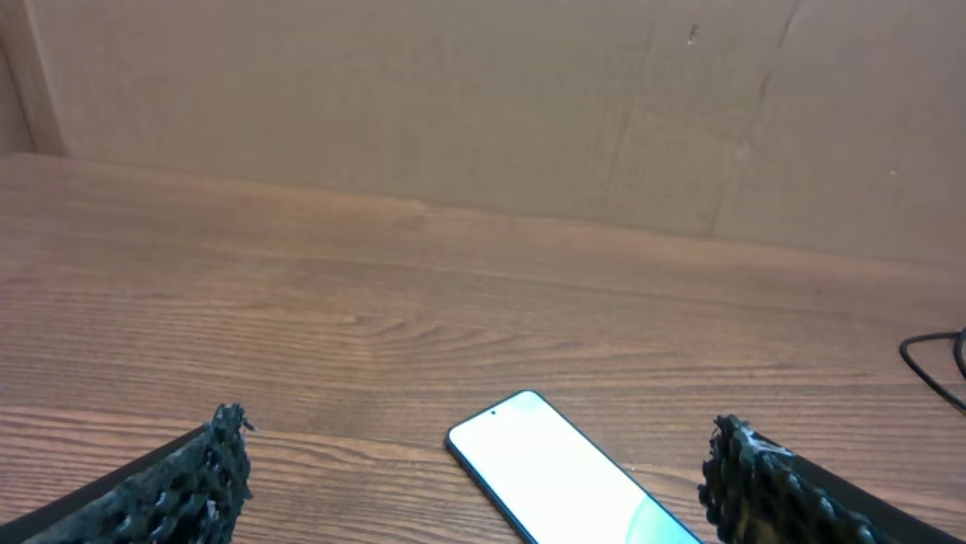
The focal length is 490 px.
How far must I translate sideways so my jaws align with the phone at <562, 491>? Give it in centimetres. 4.4 right
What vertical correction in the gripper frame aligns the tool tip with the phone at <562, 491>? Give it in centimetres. 15.8 down
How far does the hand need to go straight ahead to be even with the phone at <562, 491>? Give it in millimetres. 121
